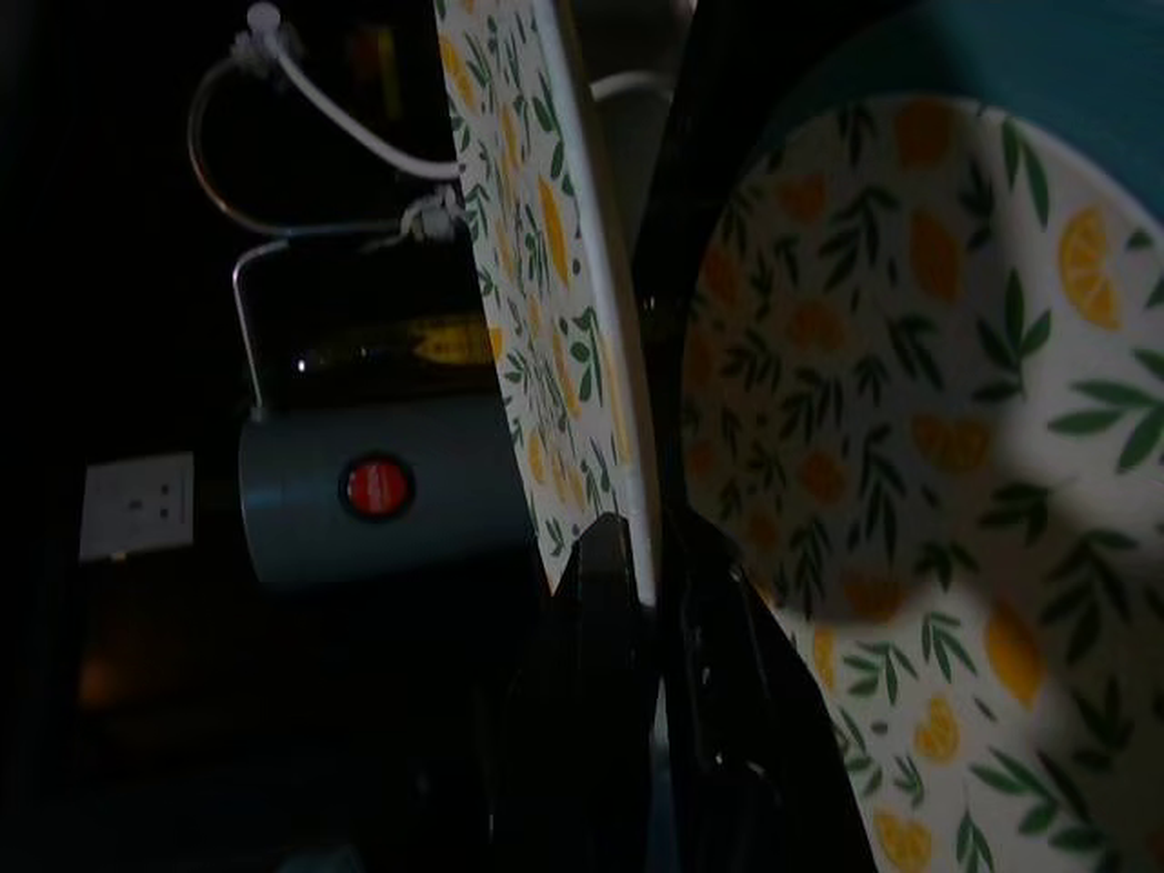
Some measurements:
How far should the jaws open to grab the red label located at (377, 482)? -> ~4 cm
